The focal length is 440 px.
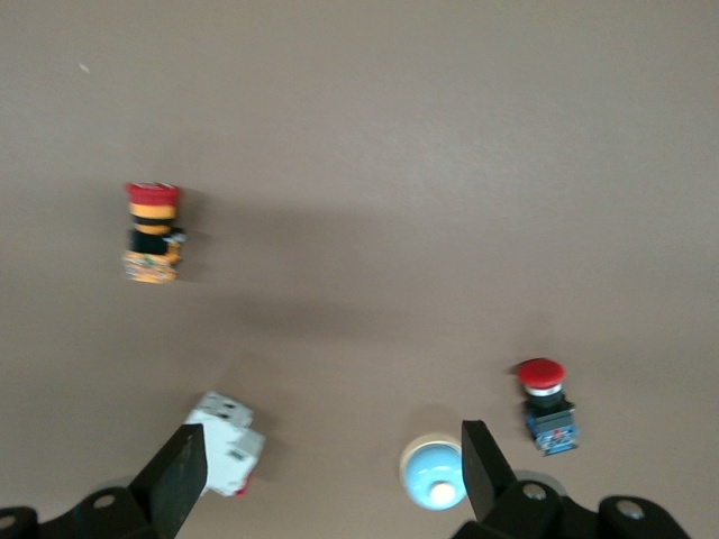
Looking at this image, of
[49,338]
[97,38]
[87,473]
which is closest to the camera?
[97,38]

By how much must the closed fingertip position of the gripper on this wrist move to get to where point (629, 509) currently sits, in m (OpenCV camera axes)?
(0.069, -0.008, -0.070)

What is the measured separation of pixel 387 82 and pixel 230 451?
33.1 centimetres

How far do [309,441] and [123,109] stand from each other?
32.8 centimetres

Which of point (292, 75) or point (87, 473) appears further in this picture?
point (87, 473)

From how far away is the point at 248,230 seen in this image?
0.365 meters

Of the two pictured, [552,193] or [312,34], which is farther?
[552,193]

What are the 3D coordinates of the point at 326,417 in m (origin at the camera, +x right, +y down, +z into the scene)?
(-0.033, 0.135, 0.401)

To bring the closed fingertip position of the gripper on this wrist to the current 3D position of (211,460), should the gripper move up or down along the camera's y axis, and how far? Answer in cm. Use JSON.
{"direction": "down", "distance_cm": 10.2}

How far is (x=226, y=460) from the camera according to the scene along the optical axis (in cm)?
36.9

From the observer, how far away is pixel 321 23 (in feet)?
1.094

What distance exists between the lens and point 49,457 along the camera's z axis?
40.5cm

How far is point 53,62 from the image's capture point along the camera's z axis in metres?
0.337

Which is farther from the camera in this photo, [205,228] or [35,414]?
[35,414]

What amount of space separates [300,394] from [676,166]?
377 mm

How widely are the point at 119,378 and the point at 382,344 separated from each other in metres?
0.240

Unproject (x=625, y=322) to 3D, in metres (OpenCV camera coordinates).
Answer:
(0.235, 0.046, 0.385)

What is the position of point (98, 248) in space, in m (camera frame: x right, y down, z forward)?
(-0.224, -0.019, 0.366)

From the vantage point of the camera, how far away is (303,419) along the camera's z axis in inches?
15.77

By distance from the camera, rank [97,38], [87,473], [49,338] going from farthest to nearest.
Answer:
1. [87,473]
2. [49,338]
3. [97,38]

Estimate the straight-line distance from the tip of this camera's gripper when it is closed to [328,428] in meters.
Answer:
0.255

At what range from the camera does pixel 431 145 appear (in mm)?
353

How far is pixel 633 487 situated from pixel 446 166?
0.360 m

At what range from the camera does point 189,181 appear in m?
0.356

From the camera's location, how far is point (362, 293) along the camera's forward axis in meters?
0.377

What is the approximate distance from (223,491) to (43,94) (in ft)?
1.173

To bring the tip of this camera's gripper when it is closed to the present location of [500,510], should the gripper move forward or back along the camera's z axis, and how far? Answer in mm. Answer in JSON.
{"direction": "back", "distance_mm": 65}
